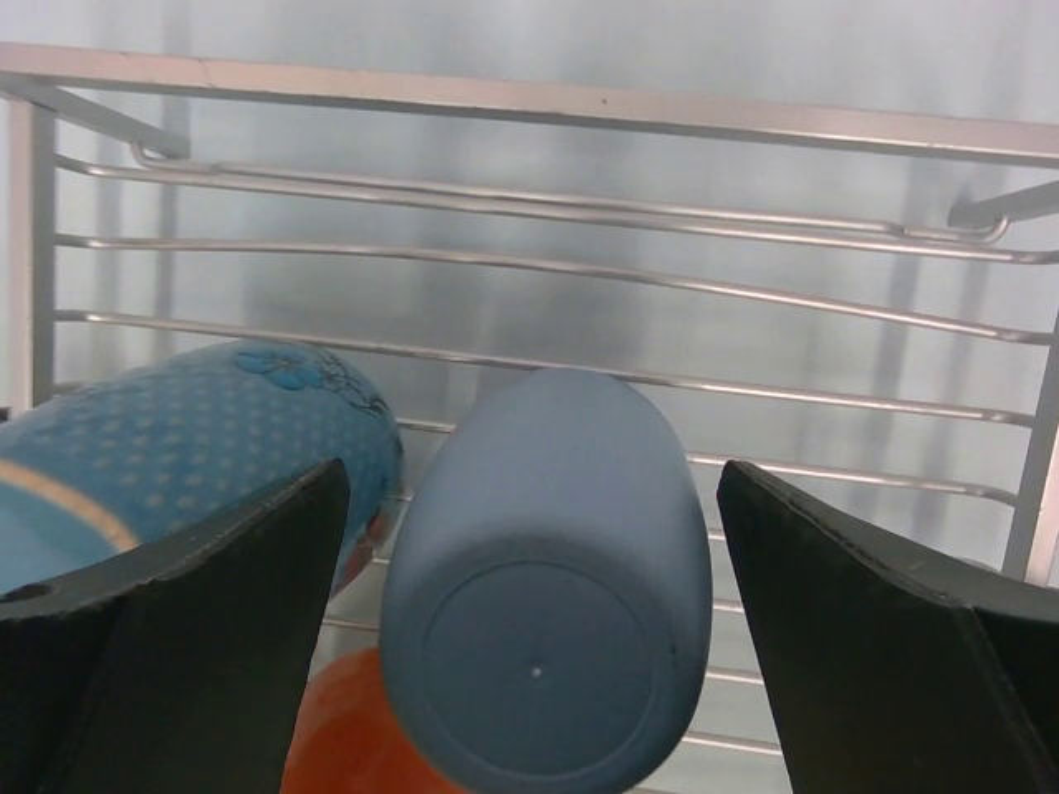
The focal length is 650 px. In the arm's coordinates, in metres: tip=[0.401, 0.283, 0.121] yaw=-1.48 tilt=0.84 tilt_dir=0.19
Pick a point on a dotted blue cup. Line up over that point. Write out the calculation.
Dotted blue cup: at (123, 462)
Where the gripper would land: (531, 474)
Offset right in the image ≈ -0.069 m
Offset up in the image ≈ 0.007 m
Image right, in the arm's axes = (cos(yaw), sin(yaw)) = (cos(-1.48), sin(-1.48)) = (0.091, -0.996)
Image up, in the arm's axes = (-sin(yaw), cos(yaw)) = (0.996, 0.091)
Move = offset right · image right + offset up · image up = -0.069 · (0.091, -0.996) + 0.007 · (0.996, 0.091) = (0.001, 0.069) m
Target = tip + move = (0.401, 0.283) + (0.001, 0.069) = (0.402, 0.352) m
Length of the move = √(0.001² + 0.069²) = 0.069 m
Already lined up (within 0.02 m)? 0.069 ≥ 0.02, so no
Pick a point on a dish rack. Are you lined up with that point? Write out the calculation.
Dish rack: at (38, 75)
Where the gripper would land: (531, 474)
Offset right in the image ≈ -0.120 m
Offset up in the image ≈ 0.095 m
Image right, in the arm's axes = (cos(yaw), sin(yaw)) = (cos(-1.48), sin(-1.48)) = (0.091, -0.996)
Image up, in the arm's axes = (-sin(yaw), cos(yaw)) = (0.996, 0.091)
Move = offset right · image right + offset up · image up = -0.120 · (0.091, -0.996) + 0.095 · (0.996, 0.091) = (0.084, 0.128) m
Target = tip + move = (0.401, 0.283) + (0.084, 0.128) = (0.485, 0.411) m
Length of the move = √(0.084² + 0.128²) = 0.153 m
Lined up (within 0.02 m)? 0.153 ≥ 0.02, so no
